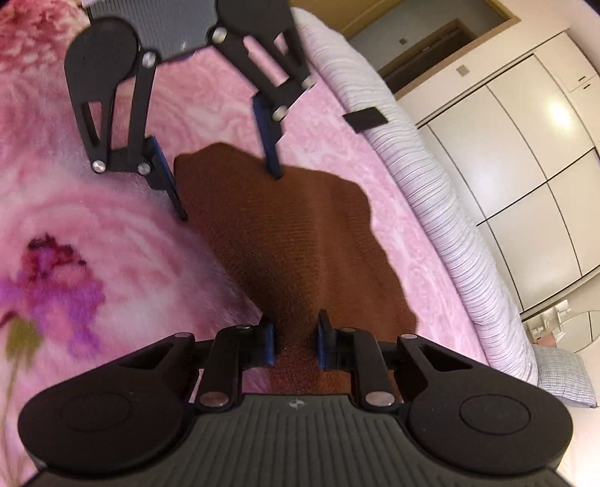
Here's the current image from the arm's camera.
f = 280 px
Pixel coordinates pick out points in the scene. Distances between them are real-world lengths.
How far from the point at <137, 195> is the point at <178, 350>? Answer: 12.2 centimeters
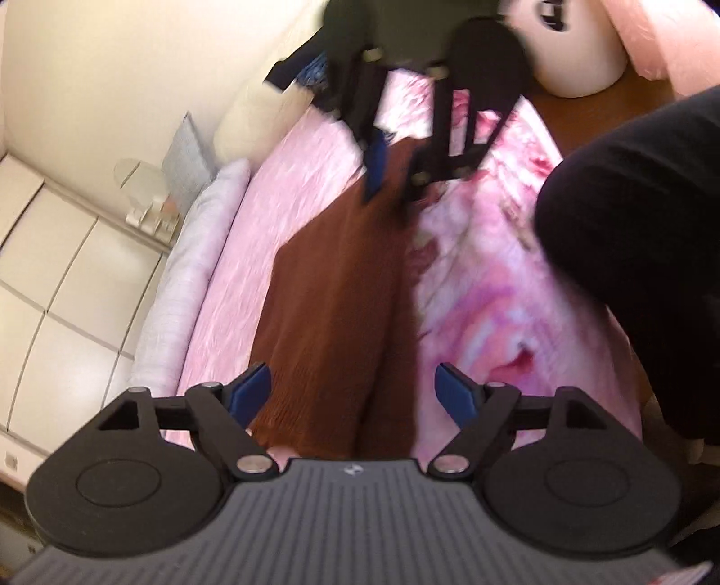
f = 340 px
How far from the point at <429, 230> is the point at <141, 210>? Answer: 249.8 centimeters
